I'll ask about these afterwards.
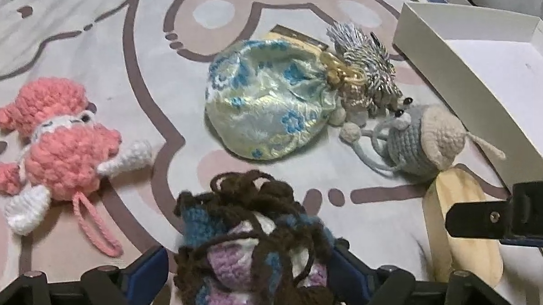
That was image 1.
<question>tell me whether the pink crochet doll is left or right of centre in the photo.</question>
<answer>Left.</answer>
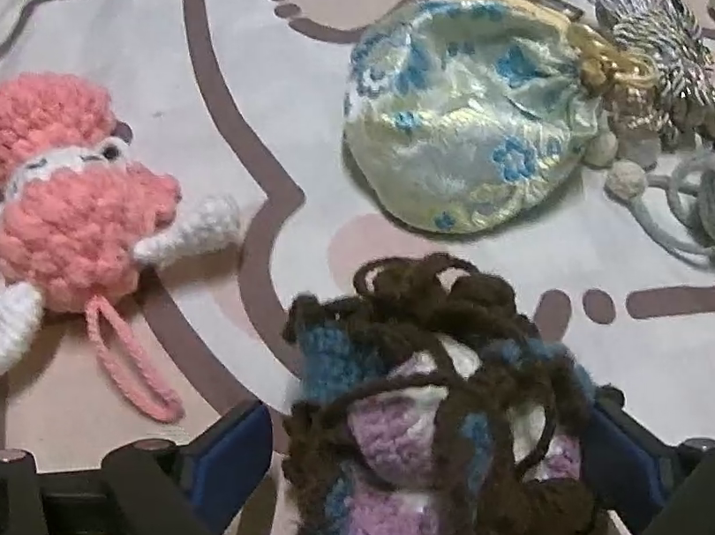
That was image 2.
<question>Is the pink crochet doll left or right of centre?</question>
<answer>Left.</answer>
